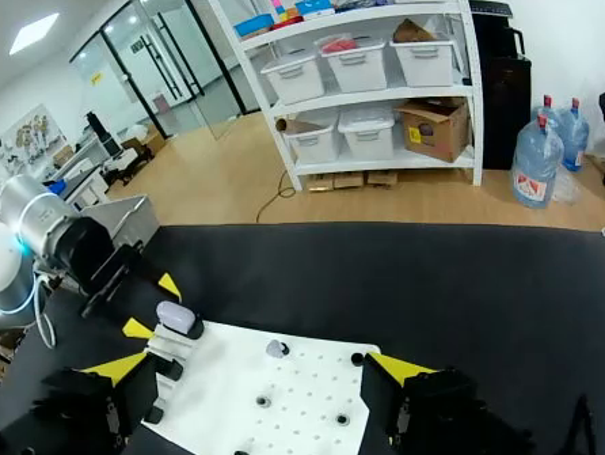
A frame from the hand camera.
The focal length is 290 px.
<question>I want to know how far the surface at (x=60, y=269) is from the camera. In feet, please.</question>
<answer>0.9 feet</answer>
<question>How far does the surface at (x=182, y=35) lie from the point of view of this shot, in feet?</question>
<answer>9.1 feet</answer>
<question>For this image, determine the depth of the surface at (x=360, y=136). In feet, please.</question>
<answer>4.9 feet</answer>
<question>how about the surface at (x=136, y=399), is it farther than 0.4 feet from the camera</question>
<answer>no</answer>
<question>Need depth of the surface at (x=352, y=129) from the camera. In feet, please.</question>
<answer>4.8 feet</answer>
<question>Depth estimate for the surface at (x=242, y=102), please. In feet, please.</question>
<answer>11.4 feet</answer>
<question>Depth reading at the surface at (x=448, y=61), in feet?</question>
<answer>3.4 feet</answer>
